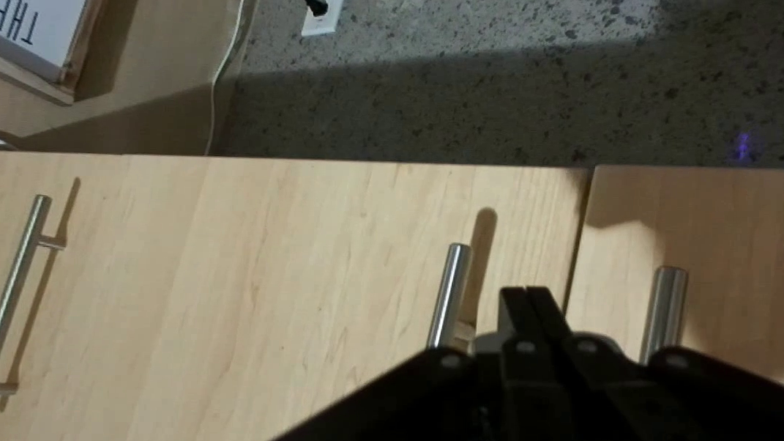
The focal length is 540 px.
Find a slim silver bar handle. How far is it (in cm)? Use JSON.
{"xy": [668, 291], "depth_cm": 20.1}
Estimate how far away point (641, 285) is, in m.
0.239
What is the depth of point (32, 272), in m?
0.472
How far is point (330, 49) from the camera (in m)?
0.846
